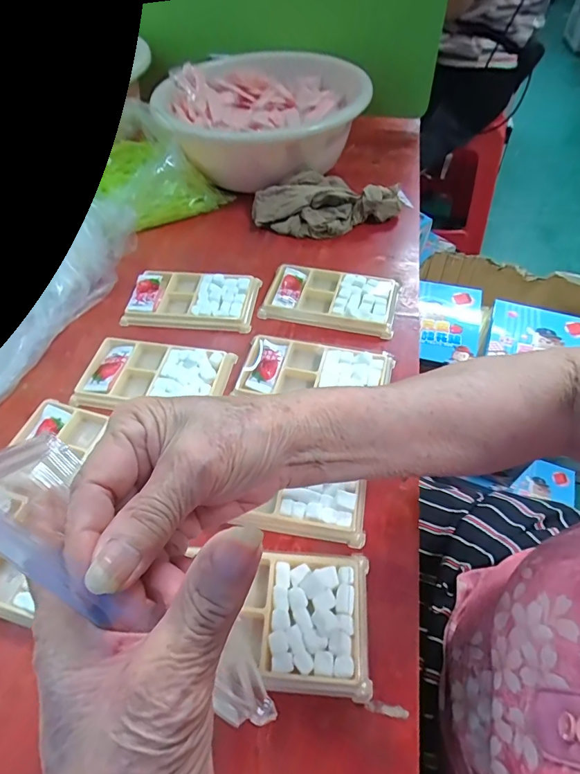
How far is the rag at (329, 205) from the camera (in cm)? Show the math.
Edge pixels: (255, 194), (393, 219)
True size ≈ 17.5 cm
Size in pixels = √((393 - 255)² + (219 - 194)²) = 140 px
Focal length ≈ 420 px
Distance = focal length × true size / size in pixels = 420 × 17.5 / 140 = 52.5 cm
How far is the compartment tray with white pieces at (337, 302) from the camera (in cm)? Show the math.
Edge pixels: (267, 290), (395, 311)
True size ≈ 13.7 cm
Size in pixels = √((395 - 267)² + (311 - 290)²) = 130 px
Distance = focal length × true size / size in pixels = 420 × 13.7 / 130 = 44.3 cm
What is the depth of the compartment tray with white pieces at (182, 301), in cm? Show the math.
Edge pixels: (129, 297), (255, 306)
True size ≈ 13.5 cm
Size in pixels = √((255 - 129)² + (306 - 297)²) = 126 px
Distance = focal length × true size / size in pixels = 420 × 13.5 / 126 = 45.0 cm
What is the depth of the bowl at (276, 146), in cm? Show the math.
Edge pixels: (172, 137), (371, 82)
True size ≈ 29.1 cm
Size in pixels = √((371 - 172)² + (137 - 82)²) = 206 px
Distance = focal length × true size / size in pixels = 420 × 29.1 / 206 = 59.3 cm
